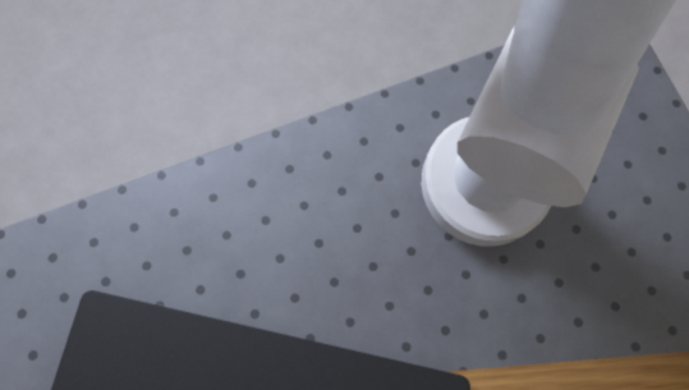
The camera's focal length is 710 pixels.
Q: Estimate the distance from the camera to the point at (118,331). In centimetres, please. No need to be exact. Just the number.
A: 62
Q: depth from camera for the point at (458,219)
In centimetres, please. No need to be exact. Just the number.
A: 63
Q: Which is at less depth: the point at (356,371) or the point at (265,104)?
A: point at (356,371)
Q: I want to know how far the point at (136,324) is from the point at (265,104). In centimetres, please. No need to be exact. Just the number.
A: 109
Q: Camera-to-point at (136,324) range in centimetres? No need to be exact. Just the number.
A: 62
Q: Please report the distance between the lens and the point at (399,275). In centimetres, please. No need to be exact. Just the number.
A: 65
